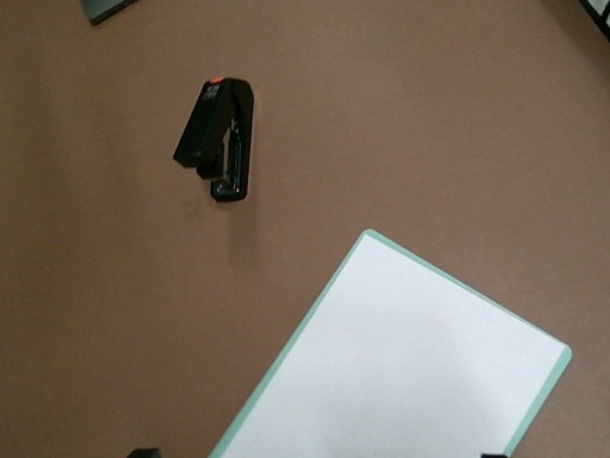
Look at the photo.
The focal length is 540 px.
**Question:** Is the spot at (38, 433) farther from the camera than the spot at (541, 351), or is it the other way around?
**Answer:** the spot at (38, 433)

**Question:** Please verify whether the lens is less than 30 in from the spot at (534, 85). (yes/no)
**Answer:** yes

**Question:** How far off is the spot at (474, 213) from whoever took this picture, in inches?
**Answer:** 19.6 in

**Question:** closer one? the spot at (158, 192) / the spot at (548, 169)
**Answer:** the spot at (548, 169)

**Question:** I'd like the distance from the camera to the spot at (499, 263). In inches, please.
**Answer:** 18.6 in

